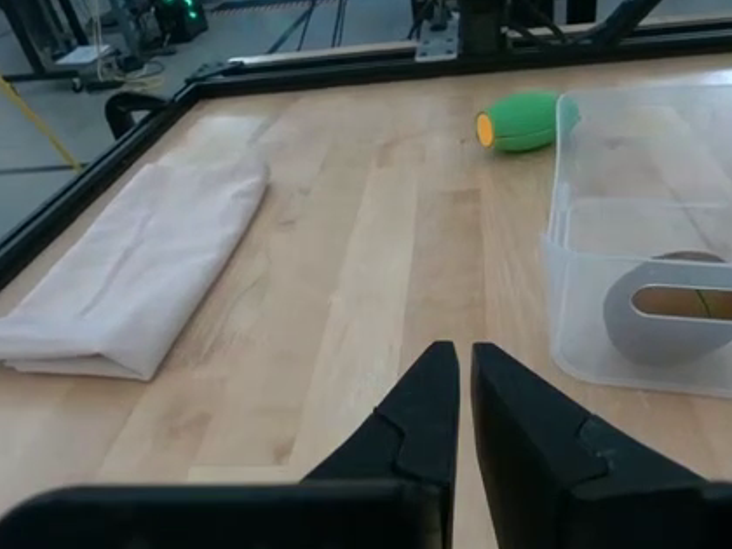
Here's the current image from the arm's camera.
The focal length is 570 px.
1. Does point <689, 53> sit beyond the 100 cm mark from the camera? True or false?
false
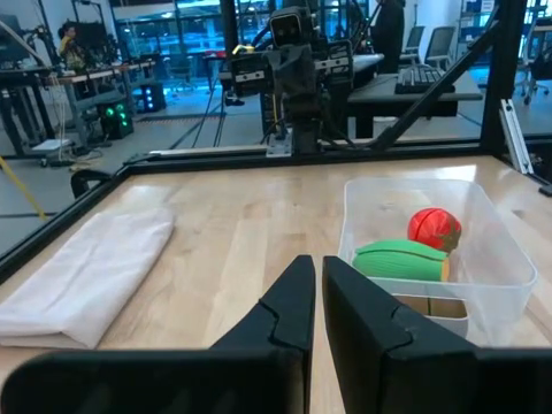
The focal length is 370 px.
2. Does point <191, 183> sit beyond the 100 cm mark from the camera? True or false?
false
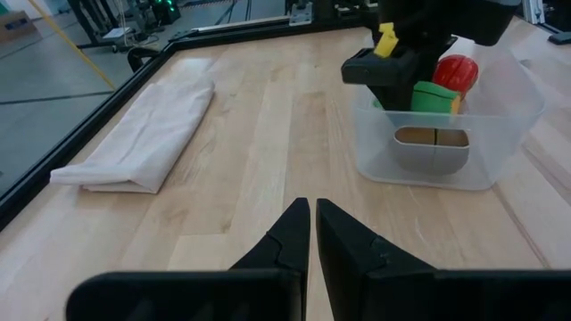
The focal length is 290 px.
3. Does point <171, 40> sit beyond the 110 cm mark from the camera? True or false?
false
